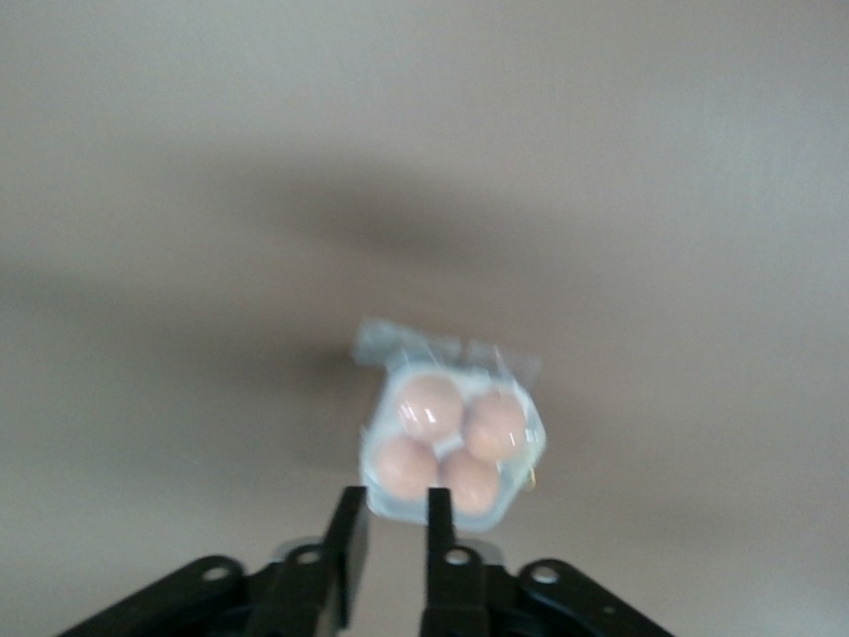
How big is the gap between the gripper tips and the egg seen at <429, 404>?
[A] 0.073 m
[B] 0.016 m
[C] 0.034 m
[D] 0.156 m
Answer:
D
